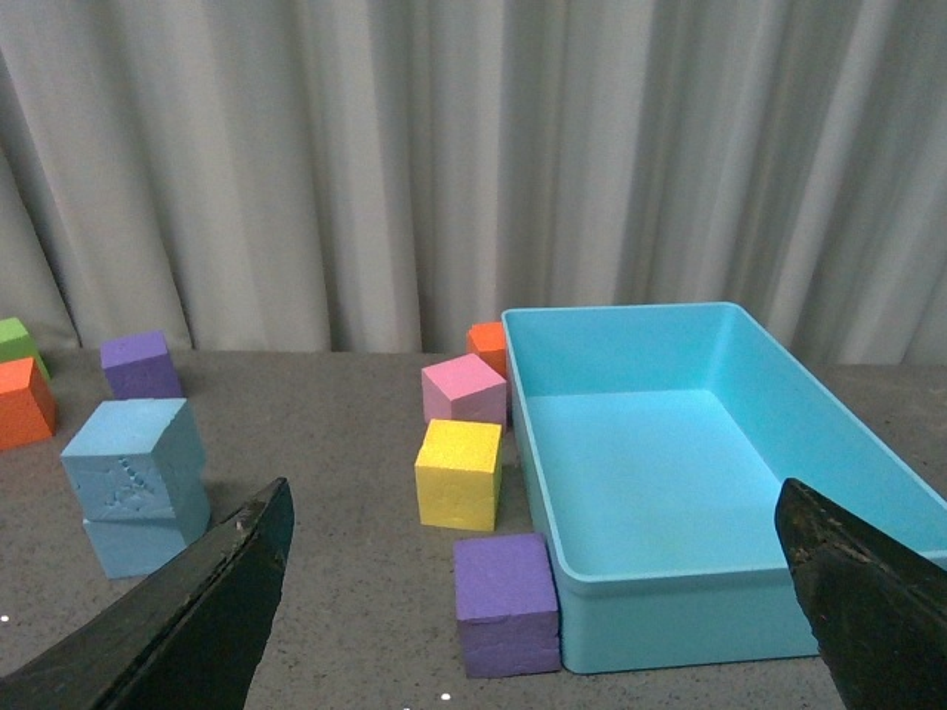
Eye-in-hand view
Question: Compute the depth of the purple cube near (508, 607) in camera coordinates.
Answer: Roughly 33.6 cm

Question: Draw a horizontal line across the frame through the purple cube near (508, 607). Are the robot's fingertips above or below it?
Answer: Above

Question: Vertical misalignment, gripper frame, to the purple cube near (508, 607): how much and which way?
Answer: Down 22.0 cm

